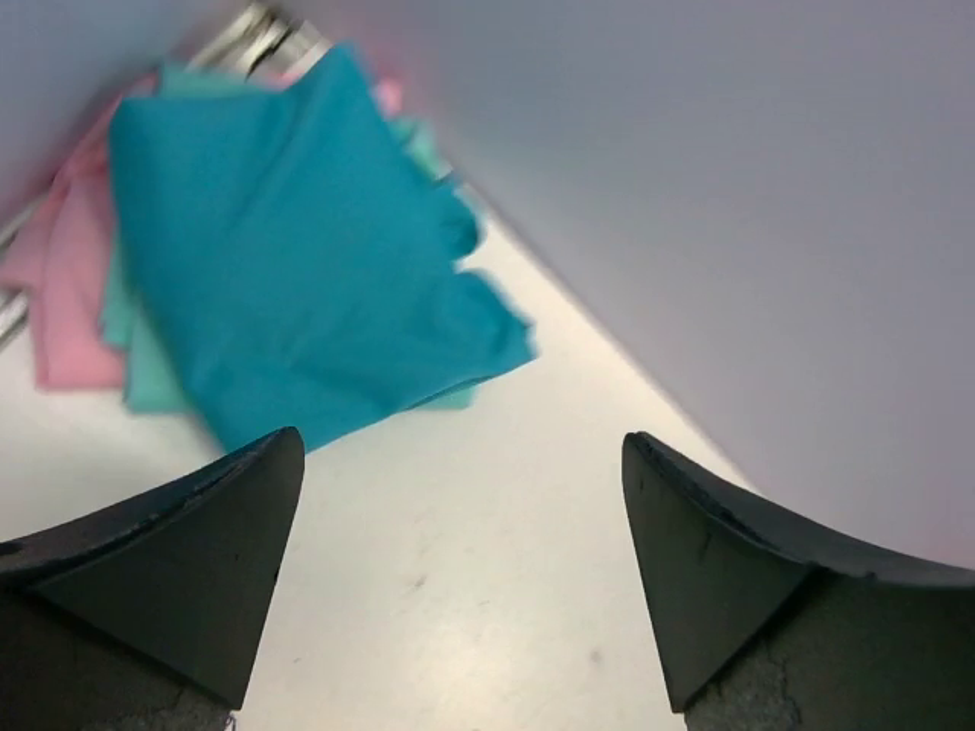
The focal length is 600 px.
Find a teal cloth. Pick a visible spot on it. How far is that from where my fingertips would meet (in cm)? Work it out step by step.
Where the fingertips would meet: at (464, 441), depth ≈ 14.9 cm
Teal cloth: at (293, 247), depth ≈ 32.1 cm
Ahead = object depth - fingertip depth = 32.1 - 14.9 = 17.2 cm
Right of the fingertips ≈ -9.7 cm
Down from the fingertips ≈ -8.4 cm
Straight-line distance = √(ahead² + right² + down²) = √(17.2² + (-9.7)² + (-8.4)²) = 21.5 cm
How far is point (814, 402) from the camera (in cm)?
52.1
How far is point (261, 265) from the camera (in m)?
0.314
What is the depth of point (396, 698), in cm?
40.7
